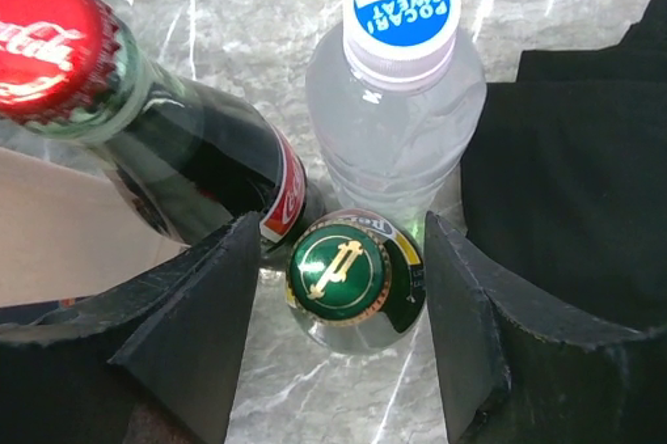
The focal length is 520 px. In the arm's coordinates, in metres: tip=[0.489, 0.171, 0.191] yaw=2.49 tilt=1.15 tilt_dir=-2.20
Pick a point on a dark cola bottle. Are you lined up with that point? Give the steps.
Dark cola bottle: pixel (49, 58)
Where the gripper would land if lowered vertically: (342, 232)
Error right in the image ≈ -0.041 m
Error up in the image ≈ 0.016 m
Image right, in the arm's axes = (cos(yaw), sin(yaw)) = (cos(2.49), sin(2.49)) = (-0.795, 0.606)
Image up, in the arm's axes = (-sin(yaw), cos(yaw)) = (-0.606, -0.795)
Move = error right * image right + error up * image up = -0.041 * (-0.795, 0.606) + 0.016 * (-0.606, -0.795) = (0.023, -0.038) m
New position = tip + move = (0.489, 0.171) + (0.023, -0.038) = (0.512, 0.133) m
Length of the move = sqrt(0.023^2 + (-0.038)^2) = 0.044 m
Lined up (within 0.02 m)? 0.044 >= 0.02, so no
